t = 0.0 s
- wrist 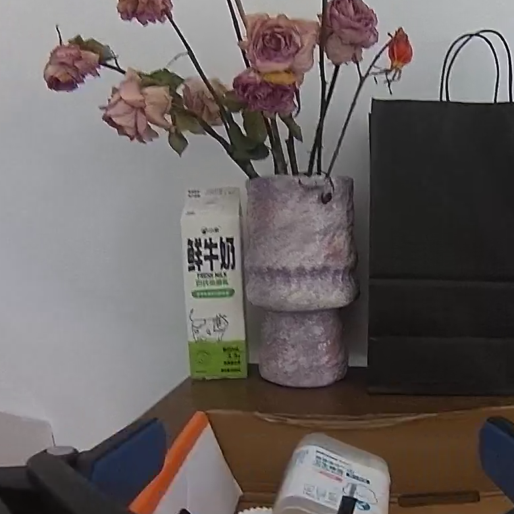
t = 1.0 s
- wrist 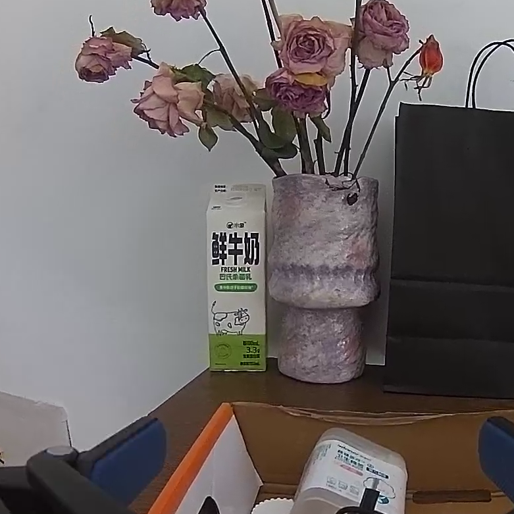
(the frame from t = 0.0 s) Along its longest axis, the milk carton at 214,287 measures 23.8 centimeters.
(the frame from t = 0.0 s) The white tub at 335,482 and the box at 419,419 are 7.8 centimeters apart.
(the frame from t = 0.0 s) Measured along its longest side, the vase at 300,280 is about 24.2 centimeters.
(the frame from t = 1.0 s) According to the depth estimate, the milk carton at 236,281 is 59.9 centimeters from the camera.
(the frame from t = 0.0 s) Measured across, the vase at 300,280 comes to 12.9 centimeters.
